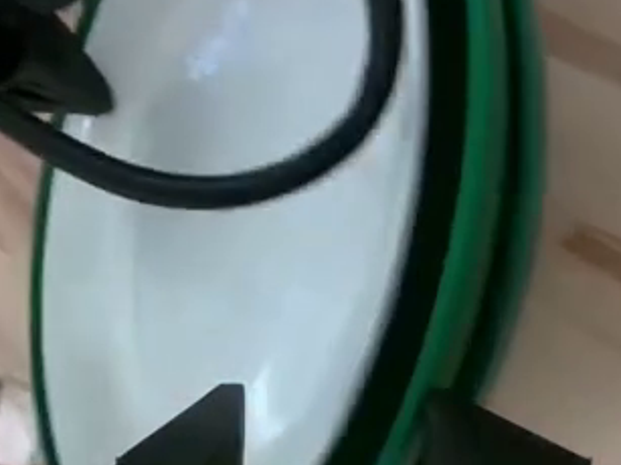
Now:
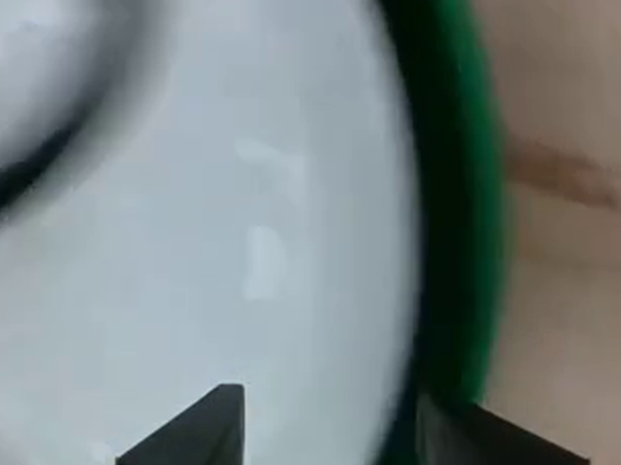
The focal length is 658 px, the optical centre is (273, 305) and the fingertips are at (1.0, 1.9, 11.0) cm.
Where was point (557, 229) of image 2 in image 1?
out of view
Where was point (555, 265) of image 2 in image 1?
[619, 350]
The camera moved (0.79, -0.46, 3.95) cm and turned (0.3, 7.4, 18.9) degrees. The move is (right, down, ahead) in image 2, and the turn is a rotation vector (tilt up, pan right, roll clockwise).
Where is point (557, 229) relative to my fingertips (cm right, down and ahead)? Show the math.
Match in image 1: out of view, so can't triangulate
Estimated depth ≈ 14.9 cm
Right of the camera = (x − centre x) × depth / focal length = (557 − 273) × 14.9 / 658 = 6.4 cm
Down from the camera = (y − centre y) × depth / focal length = (229 − 305) × 14.9 / 658 = -1.7 cm
From the fingertips = (right, down, depth) − fingertips = (6.4, -1.7, 14.9) − (1.0, 1.9, 11.0) = (5.4, -3.6, 3.9) cm
Would closing now pinch that exact spot? no
